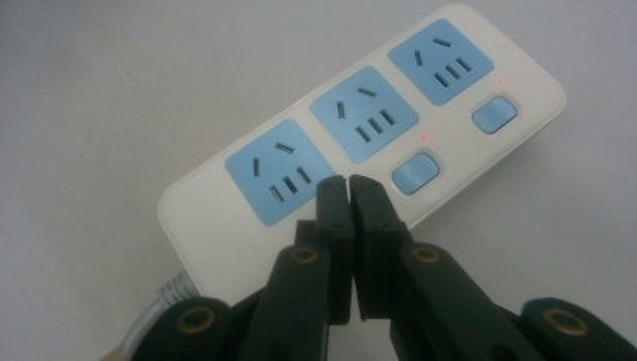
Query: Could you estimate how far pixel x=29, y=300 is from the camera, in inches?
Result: 5.8 inches.
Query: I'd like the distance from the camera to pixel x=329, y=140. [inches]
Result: 5.2 inches.
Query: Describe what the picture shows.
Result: A black gripper is held over a white power strip with blue socket panels and two blue switches, lying on a plain pale surface.
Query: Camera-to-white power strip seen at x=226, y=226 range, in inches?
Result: 4.9 inches.
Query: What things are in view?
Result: Power strip with a cord, black gripper, pale surface
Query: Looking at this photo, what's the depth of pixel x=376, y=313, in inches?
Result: 3.1 inches.
